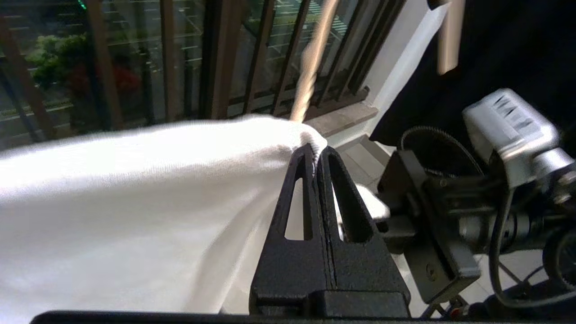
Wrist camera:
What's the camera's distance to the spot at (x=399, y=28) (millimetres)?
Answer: 1231 millimetres
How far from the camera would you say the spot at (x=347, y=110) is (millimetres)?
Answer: 1387 millimetres
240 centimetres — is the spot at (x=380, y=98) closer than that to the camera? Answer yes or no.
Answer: yes
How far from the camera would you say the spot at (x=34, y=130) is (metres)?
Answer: 0.604 metres
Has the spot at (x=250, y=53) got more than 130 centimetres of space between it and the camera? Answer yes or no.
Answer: no
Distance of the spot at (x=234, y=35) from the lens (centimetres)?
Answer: 73.8 centimetres
